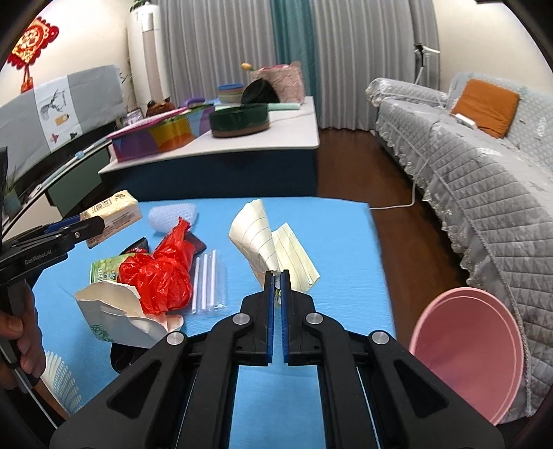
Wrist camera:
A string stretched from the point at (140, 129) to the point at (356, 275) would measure 19.7 in.
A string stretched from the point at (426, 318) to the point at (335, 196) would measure 32.5 in.
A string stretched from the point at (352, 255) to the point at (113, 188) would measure 23.9 in.
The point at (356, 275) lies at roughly 9.8 in from the camera.
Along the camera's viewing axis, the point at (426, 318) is 8.4 in out.
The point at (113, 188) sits 18.0 in from the camera.
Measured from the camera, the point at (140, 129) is 14.3 in away.
